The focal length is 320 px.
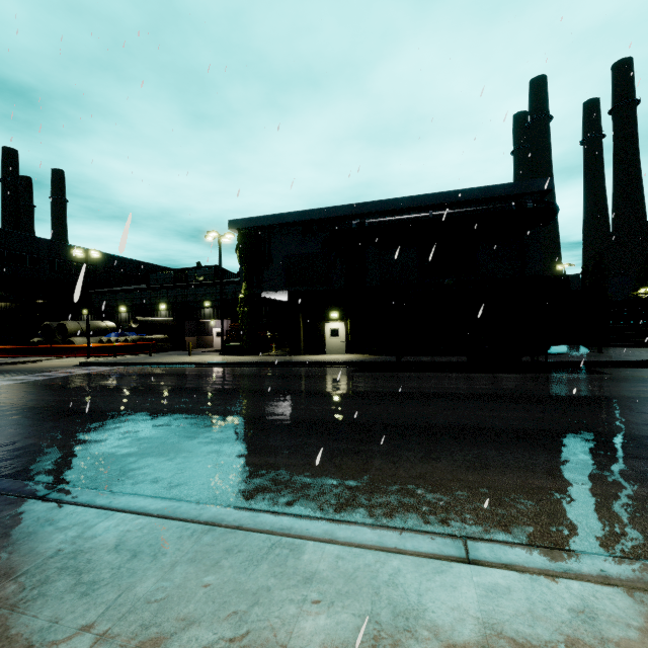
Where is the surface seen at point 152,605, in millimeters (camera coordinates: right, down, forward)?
(-1292, 2123, 2439)

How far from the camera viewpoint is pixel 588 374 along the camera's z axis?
1369 centimetres

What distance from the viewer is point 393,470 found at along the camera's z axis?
5188 millimetres

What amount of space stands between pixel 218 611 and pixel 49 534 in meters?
2.30

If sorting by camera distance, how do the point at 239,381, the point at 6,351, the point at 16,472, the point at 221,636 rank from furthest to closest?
the point at 6,351
the point at 239,381
the point at 16,472
the point at 221,636

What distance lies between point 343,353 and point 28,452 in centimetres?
1897

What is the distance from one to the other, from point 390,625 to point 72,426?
9.14 m

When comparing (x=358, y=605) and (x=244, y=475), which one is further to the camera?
(x=244, y=475)

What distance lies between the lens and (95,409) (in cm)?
1006

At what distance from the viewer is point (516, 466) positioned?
17.0 feet

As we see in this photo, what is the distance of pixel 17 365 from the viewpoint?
2711 centimetres

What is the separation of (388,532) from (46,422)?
983 centimetres

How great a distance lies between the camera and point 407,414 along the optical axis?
838cm

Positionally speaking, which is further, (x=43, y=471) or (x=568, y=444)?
(x=568, y=444)

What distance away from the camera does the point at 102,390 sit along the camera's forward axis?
13.5 meters

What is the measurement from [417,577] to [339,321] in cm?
2151

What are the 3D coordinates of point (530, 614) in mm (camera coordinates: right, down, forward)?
(1445, 2034, 2271)

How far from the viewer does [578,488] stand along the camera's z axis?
4449 millimetres

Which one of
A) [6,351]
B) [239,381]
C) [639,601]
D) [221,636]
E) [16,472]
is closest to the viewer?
[221,636]

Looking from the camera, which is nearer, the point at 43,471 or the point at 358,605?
the point at 358,605

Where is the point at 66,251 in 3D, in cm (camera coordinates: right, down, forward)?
(-3624, -1018, 4556)

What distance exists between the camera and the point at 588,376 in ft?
43.3

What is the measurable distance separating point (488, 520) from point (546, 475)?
1767 millimetres
